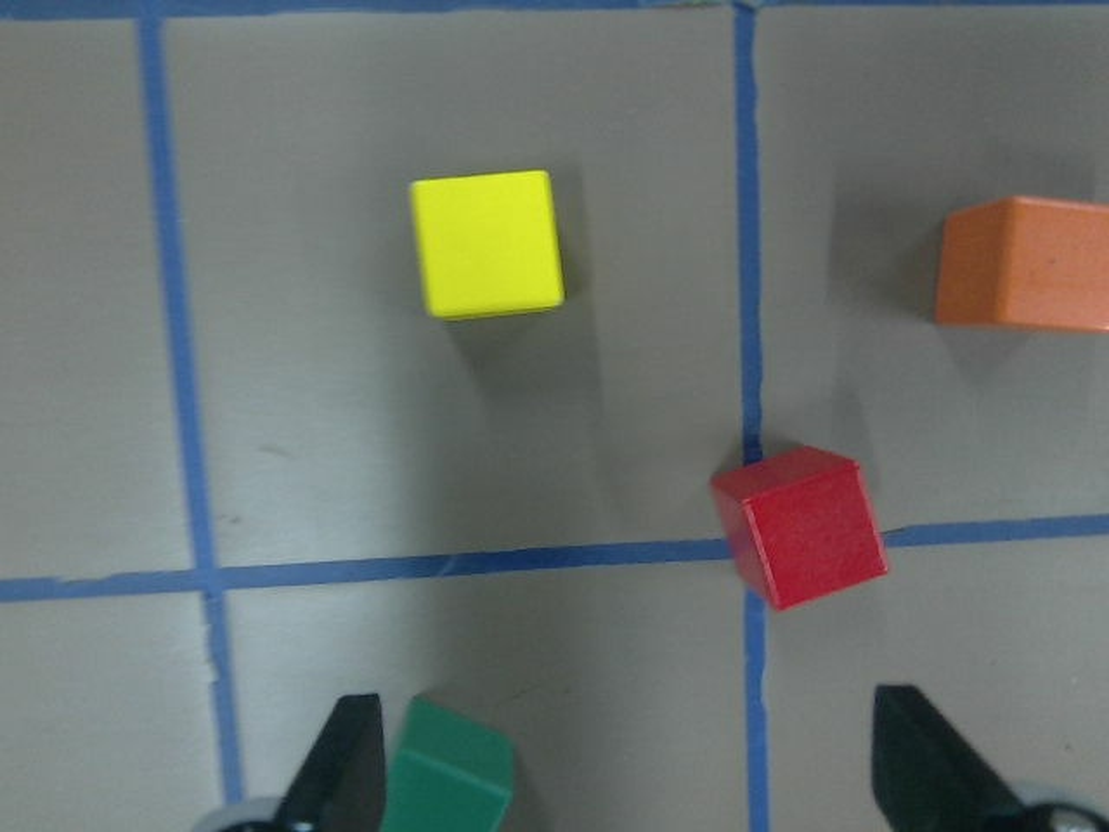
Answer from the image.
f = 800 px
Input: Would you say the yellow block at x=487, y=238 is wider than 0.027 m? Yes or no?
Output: yes
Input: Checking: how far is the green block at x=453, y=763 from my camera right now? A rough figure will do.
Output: 0.32 m
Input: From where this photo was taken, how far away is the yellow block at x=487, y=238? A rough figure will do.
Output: 0.29 m
